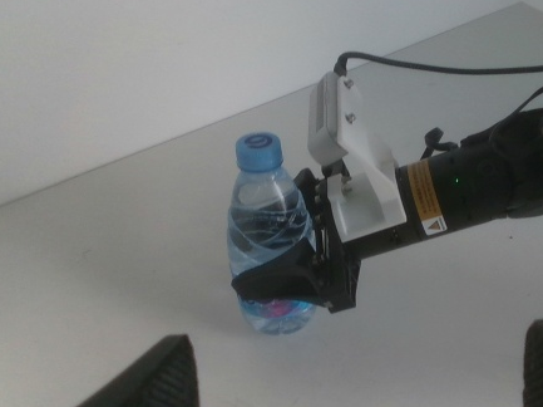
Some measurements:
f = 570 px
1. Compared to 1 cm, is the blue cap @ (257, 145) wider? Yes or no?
Yes
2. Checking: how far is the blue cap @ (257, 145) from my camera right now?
Somewhere near 15.4 in.
